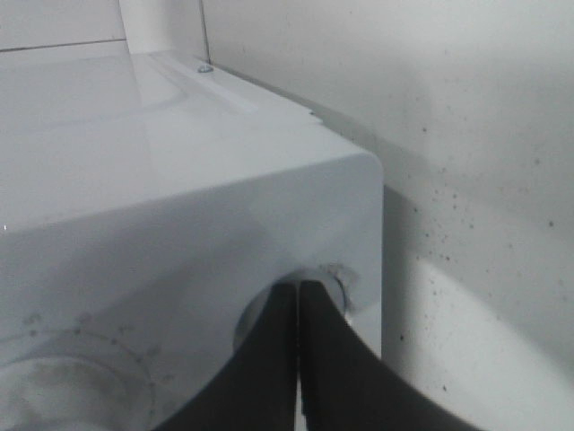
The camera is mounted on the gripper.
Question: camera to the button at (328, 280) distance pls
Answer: 4.7 in.

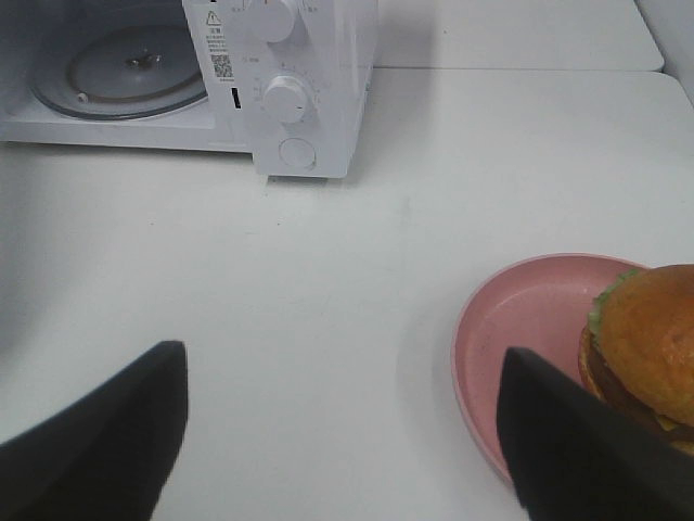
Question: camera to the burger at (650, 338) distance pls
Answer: 11.7 in.

